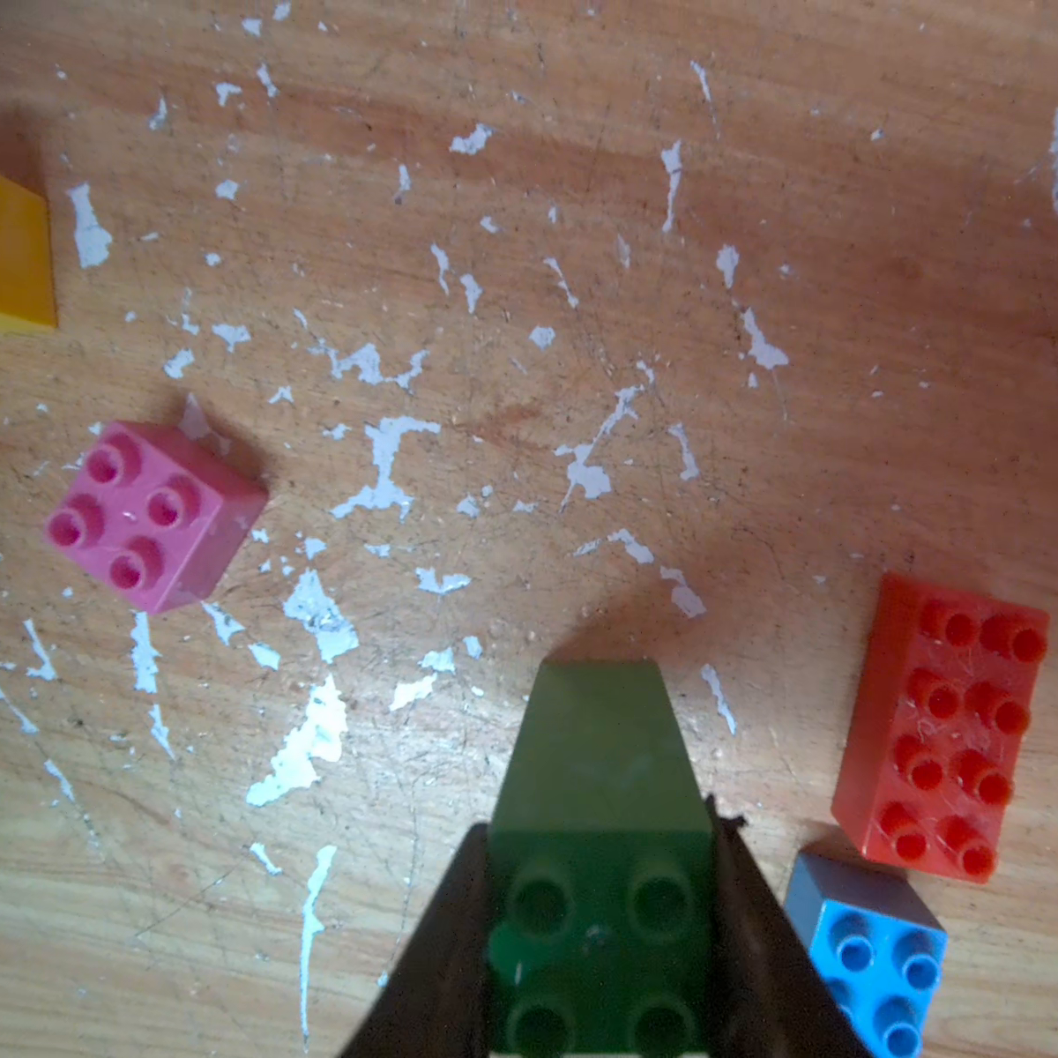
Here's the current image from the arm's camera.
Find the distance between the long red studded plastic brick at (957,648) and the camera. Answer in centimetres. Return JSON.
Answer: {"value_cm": 13.4}
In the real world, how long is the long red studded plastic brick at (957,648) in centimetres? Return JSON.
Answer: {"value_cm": 6.1}
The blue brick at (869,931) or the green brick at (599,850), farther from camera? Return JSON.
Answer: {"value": "blue brick"}
